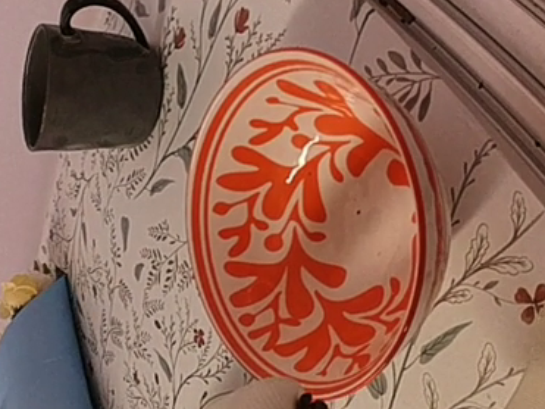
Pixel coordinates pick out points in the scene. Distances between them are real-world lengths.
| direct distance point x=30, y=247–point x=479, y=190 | 0.72 meters |
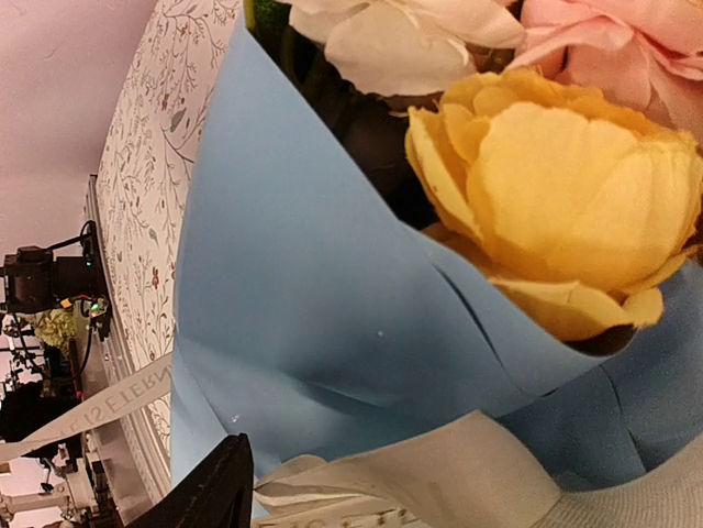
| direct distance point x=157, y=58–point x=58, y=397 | 3.39 meters |
